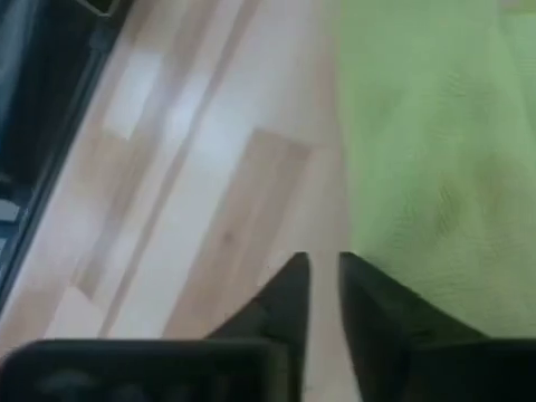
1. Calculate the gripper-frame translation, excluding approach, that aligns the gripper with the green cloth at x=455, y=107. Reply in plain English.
0.050 m to the right and 0.042 m up to line up with the green cloth.
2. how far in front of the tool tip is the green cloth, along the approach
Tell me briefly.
Approx. 0.041 m.
